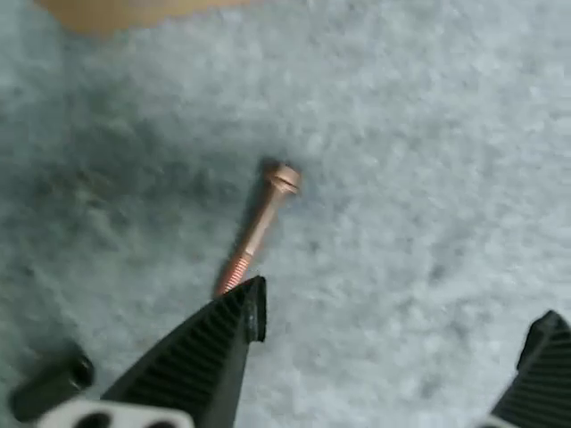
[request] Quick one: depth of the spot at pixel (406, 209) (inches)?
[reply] 7.6 inches.
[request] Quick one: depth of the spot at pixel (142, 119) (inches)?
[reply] 7.7 inches.
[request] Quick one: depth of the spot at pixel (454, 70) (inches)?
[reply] 7.6 inches.
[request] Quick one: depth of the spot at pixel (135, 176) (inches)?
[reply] 7.7 inches.
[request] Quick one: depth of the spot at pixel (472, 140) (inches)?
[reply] 7.6 inches.
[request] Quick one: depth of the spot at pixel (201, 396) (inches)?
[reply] 3.1 inches.
